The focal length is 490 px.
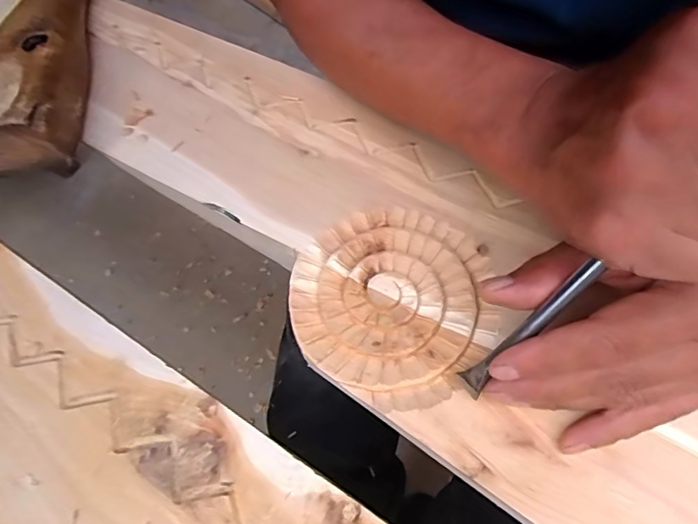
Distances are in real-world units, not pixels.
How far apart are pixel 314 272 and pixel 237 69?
0.607 ft

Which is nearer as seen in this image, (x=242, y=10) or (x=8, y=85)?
(x=8, y=85)

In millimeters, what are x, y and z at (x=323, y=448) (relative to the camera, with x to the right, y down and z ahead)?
(-21, 164, 438)

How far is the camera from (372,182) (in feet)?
1.034

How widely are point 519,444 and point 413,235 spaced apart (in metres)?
0.128

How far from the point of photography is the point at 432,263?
0.292 m

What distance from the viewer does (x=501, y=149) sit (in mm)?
228

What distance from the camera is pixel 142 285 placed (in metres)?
1.004

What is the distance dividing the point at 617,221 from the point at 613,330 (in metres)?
0.055

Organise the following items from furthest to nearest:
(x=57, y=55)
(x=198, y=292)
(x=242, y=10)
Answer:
(x=242, y=10), (x=198, y=292), (x=57, y=55)

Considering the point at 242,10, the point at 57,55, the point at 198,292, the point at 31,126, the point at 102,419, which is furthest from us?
the point at 242,10

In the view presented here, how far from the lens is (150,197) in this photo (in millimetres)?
1125

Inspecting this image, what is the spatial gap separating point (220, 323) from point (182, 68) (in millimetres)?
636

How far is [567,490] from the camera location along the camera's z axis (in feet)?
0.761

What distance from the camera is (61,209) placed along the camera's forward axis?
3.617ft

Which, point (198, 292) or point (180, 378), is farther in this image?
point (198, 292)

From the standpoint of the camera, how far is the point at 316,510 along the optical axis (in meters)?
0.235

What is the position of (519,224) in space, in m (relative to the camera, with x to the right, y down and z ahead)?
(0.105, -0.023, 0.292)

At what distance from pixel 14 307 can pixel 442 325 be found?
0.251 metres

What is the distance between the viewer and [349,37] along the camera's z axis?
303 mm

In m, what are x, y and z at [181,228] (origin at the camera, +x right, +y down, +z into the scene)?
(-0.348, -0.074, 1.044)

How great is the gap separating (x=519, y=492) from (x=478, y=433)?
0.103 feet
